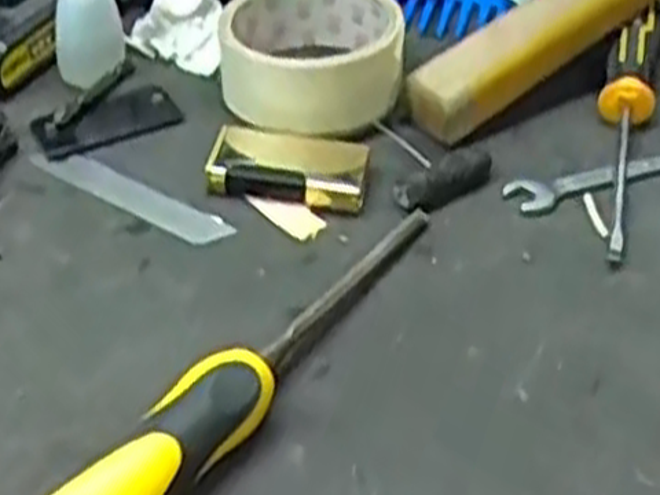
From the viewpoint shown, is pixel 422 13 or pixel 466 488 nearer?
pixel 466 488

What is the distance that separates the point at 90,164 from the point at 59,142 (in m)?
0.021

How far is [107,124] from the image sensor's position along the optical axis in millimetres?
524

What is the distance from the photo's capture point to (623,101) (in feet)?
1.751

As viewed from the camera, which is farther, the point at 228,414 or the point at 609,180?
the point at 609,180

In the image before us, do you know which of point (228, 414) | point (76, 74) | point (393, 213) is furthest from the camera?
point (76, 74)

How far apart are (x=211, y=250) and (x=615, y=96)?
21.8cm

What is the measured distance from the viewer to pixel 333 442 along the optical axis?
1.260 feet

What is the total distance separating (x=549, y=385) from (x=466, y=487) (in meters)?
0.060

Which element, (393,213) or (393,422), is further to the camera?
(393,213)

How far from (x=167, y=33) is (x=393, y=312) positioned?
0.214 meters

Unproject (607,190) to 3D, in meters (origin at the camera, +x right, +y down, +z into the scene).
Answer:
(0.126, -0.026, 0.492)

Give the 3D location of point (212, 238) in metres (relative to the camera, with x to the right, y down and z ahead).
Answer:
(-0.050, -0.004, 0.462)

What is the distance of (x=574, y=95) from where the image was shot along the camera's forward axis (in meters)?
0.507

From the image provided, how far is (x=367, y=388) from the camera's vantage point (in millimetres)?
401

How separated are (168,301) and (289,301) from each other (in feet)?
0.158

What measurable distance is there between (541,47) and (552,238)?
0.096 meters

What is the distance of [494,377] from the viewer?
1.348 ft

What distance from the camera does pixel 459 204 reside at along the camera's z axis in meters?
0.485

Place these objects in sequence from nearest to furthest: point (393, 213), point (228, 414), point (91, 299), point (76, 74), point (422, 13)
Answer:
1. point (228, 414)
2. point (91, 299)
3. point (393, 213)
4. point (76, 74)
5. point (422, 13)

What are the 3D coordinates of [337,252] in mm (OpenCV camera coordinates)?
(3, 2, 454)

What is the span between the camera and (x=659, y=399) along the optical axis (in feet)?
1.296

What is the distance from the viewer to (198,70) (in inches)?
21.70
